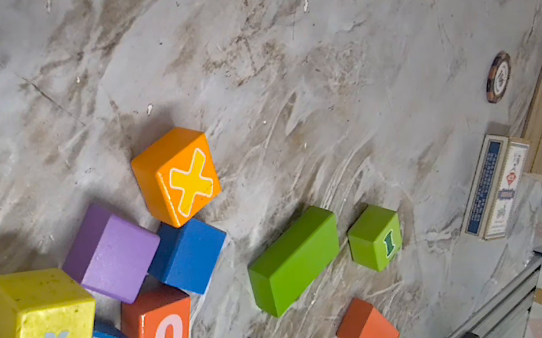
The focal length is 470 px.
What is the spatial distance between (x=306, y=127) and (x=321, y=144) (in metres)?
0.019

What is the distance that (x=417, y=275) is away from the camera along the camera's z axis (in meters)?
0.457

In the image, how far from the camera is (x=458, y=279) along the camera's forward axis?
537 millimetres

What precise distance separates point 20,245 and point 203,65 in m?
0.110

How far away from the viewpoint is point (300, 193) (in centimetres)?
29.5

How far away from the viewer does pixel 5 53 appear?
0.463ft

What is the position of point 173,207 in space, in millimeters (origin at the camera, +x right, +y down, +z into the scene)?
(-40, 15, 191)

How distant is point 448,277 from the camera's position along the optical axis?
514 mm

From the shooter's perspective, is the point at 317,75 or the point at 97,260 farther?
the point at 317,75

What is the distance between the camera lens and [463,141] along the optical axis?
18.34 inches

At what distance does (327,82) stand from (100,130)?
0.152 meters

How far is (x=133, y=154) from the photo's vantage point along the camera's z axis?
192mm

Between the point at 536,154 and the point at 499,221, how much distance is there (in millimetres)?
92

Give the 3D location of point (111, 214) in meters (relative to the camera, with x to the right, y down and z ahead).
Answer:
(-0.061, 0.017, 0.172)

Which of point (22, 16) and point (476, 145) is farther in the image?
point (476, 145)

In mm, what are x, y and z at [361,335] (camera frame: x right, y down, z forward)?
(56, 109, 360)

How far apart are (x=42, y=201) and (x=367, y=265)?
246mm

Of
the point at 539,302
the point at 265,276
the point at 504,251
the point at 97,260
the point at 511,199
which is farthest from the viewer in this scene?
the point at 539,302

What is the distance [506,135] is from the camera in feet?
1.770

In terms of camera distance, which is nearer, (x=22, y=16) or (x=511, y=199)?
(x=22, y=16)

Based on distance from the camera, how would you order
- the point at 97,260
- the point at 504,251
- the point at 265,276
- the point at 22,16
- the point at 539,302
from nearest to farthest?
the point at 22,16 → the point at 97,260 → the point at 265,276 → the point at 504,251 → the point at 539,302

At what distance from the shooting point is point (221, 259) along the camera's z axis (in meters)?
0.251

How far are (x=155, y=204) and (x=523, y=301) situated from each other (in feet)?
2.221
